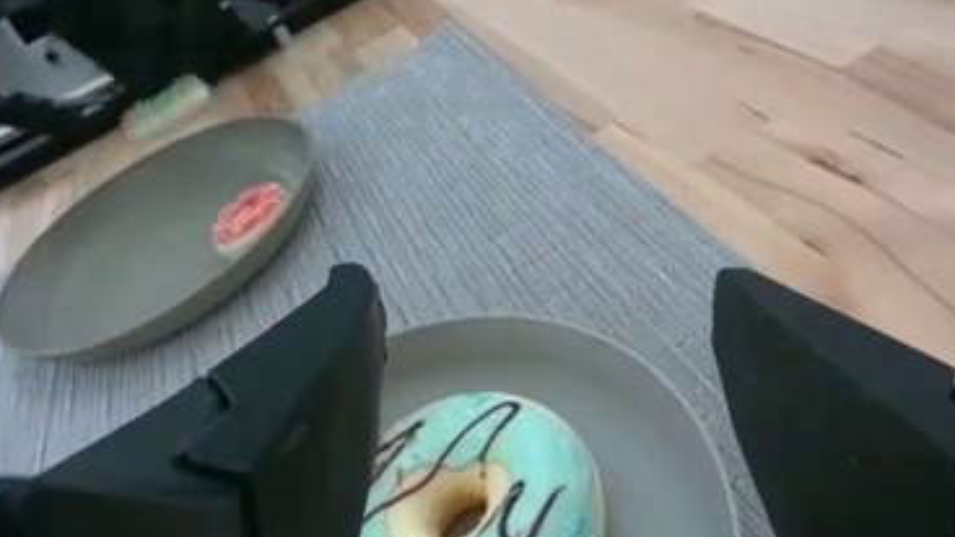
Looking at the image, is the grey-green plate near (118,278) situated on the gripper's left or right? Format: JSON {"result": "left"}
Along the direction of approach, how far does the grey-green plate near (118,278) lie ahead of the tips? Give it in mm. Format: JSON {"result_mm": 321}
